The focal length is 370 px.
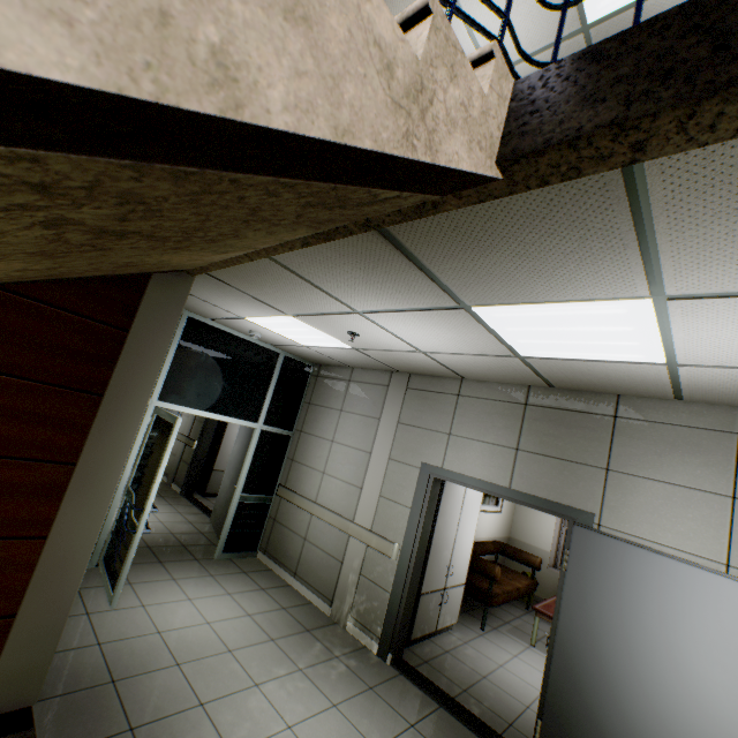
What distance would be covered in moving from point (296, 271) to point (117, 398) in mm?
1636

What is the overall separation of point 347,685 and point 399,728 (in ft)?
1.94

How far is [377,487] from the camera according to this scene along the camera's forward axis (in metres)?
4.85

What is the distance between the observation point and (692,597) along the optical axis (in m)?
2.51

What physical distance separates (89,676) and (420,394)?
4046 mm

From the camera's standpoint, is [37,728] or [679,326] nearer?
[679,326]

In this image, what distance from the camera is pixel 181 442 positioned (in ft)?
29.4

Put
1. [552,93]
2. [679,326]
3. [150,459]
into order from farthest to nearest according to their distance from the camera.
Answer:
[150,459] → [679,326] → [552,93]

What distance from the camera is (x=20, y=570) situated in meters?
2.43

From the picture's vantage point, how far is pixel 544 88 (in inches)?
42.3

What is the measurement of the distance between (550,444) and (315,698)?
10.4 feet

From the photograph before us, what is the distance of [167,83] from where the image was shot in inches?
18.5

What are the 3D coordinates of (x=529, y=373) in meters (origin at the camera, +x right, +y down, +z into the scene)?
(1.53, 0.04, 3.51)

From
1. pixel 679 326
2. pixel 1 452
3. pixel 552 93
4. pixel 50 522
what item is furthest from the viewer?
pixel 50 522

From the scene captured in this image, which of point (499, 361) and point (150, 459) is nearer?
point (499, 361)

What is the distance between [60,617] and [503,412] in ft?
13.6

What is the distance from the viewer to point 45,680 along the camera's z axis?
2715 mm

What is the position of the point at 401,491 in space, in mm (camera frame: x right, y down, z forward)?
(412, 1539, 4625)

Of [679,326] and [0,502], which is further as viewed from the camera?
[0,502]

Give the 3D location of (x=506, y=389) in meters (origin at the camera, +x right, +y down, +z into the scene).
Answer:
(1.55, 0.23, 4.15)

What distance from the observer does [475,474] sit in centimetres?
409

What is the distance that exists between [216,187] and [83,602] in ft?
15.4

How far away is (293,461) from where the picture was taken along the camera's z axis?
6125mm
